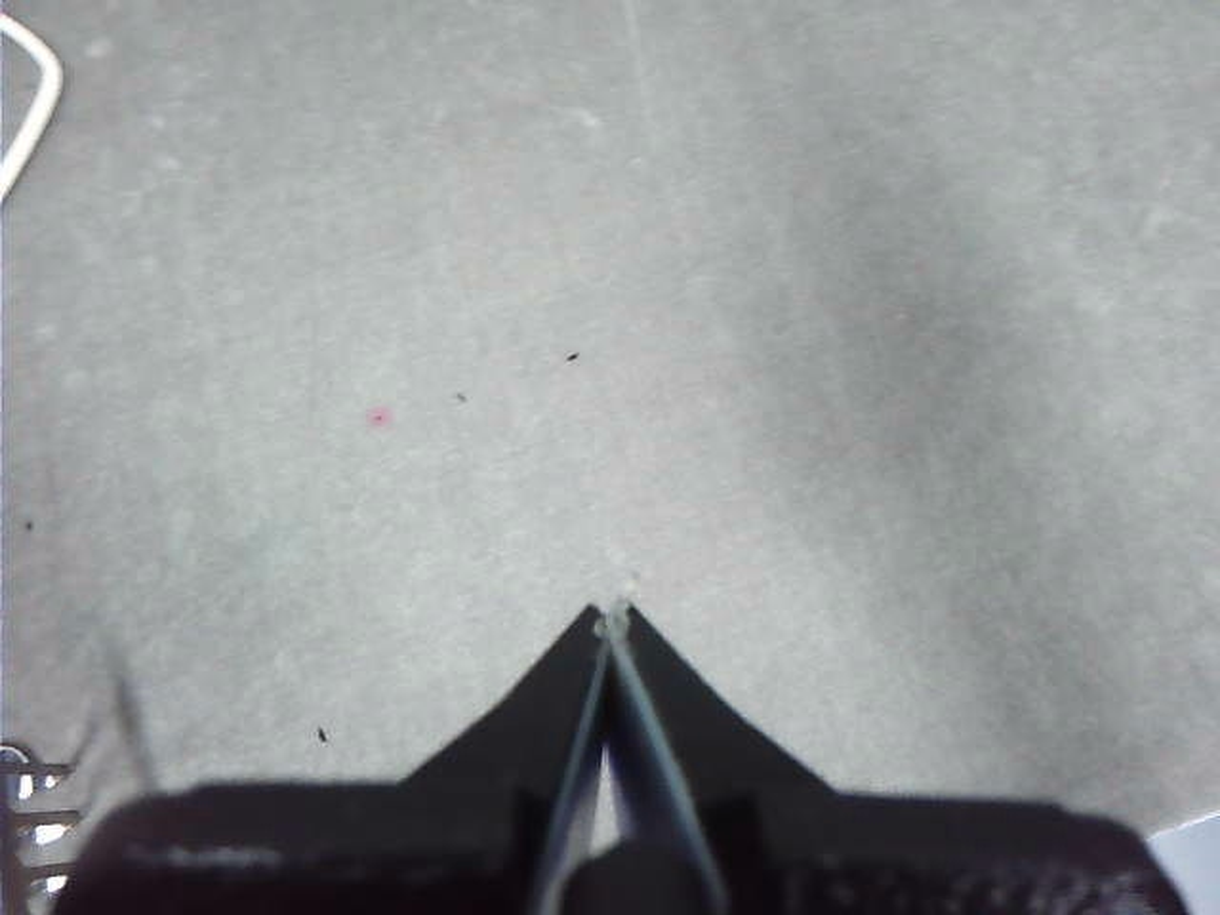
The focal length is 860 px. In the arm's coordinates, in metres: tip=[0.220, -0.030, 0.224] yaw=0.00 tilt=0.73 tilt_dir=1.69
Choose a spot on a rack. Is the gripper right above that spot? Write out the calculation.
Rack: at (29, 809)
Going straight down, the gripper lands at: (675, 710)
Gap right in the image ≈ -0.250 m
Gap up in the image ≈ -0.038 m
Image right, in the arm's axes = (cos(yaw), sin(yaw)) = (cos(0.00), sin(0.00)) = (1.000, 0.000)
Image up, in the arm's axes = (-sin(yaw), cos(yaw)) = (0.000, 1.000)
Move = gap right × image right + gap up × image up = -0.250 × (1.000, 0.000) + (-0.038) × (0.000, 1.000) = (-0.250, -0.038) m
Goal = tip + move = (0.220, -0.030) + (-0.250, -0.038) = (-0.030, -0.068) m
Distance to move = √((-0.250)² + (-0.038)²) = 0.253 m
Lined up (within 0.02 m)? 0.253 ≥ 0.02, so no
